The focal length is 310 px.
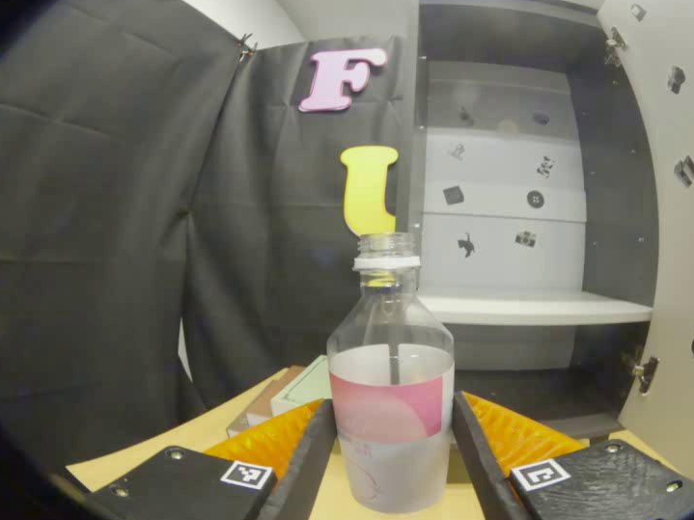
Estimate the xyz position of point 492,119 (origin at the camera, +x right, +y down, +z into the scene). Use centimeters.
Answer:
(33.6, -38.0, 59.8)

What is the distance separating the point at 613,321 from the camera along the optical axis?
289 mm

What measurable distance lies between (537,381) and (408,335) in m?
0.538

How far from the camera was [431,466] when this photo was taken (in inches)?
4.62

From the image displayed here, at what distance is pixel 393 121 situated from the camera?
90.6cm

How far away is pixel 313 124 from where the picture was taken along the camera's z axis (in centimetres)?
96.8

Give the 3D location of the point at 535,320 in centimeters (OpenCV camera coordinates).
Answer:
(23.0, 9.0, 32.5)

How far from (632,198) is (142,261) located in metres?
1.221

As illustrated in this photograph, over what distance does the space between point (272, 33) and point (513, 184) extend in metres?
2.513

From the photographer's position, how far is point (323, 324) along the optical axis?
3.094 feet

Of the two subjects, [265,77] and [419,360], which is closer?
[419,360]

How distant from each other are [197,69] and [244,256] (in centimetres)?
88.0

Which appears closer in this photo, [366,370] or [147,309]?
[366,370]

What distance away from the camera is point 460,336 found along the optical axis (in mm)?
585

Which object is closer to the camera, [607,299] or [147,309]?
[607,299]

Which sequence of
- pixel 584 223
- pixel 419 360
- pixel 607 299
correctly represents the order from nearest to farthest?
pixel 419 360
pixel 607 299
pixel 584 223

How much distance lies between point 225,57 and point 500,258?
1.429 metres

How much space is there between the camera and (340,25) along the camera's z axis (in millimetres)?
2139

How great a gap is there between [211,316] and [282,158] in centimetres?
67.3

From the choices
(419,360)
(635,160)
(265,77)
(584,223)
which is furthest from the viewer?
(265,77)

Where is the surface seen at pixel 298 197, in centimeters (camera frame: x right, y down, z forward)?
(-15.8, -22.5, 96.1)

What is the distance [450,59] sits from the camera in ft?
2.005

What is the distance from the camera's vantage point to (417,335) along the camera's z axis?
0.120 metres
